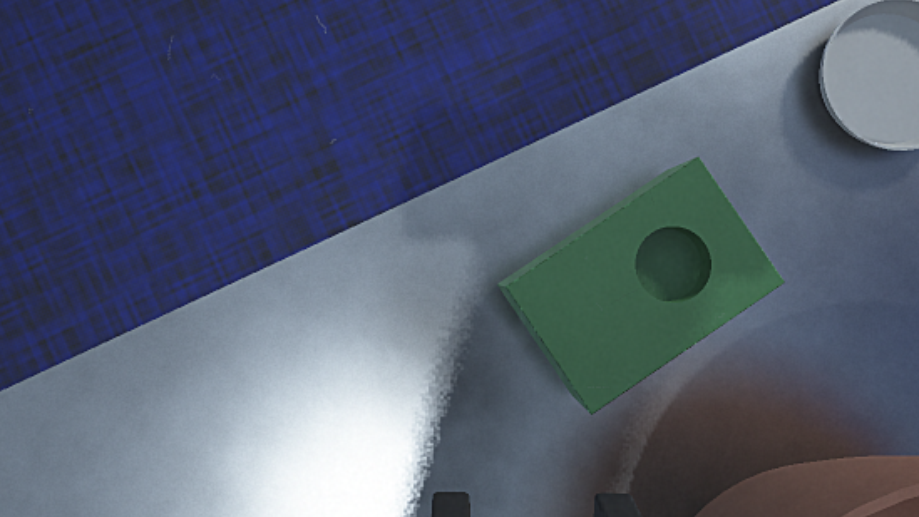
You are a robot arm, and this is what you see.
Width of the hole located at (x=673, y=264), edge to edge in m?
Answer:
0.030
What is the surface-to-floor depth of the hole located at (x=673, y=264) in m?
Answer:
0.010
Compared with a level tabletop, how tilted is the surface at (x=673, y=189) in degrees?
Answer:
0
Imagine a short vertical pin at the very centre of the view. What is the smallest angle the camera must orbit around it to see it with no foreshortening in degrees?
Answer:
88
